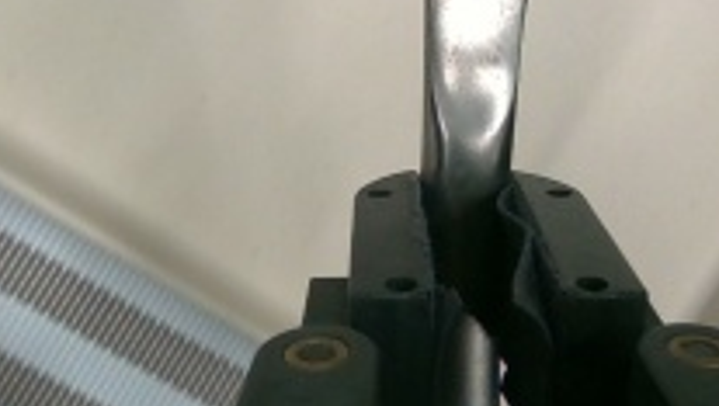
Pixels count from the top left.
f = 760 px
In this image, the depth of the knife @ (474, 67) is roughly 10.0 centimeters.
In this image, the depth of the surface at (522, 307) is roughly 8.5 centimeters.
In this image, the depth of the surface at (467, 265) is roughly 9.9 centimeters.
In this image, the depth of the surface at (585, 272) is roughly 8.3 centimeters.
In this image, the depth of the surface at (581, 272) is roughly 8.3 centimeters.
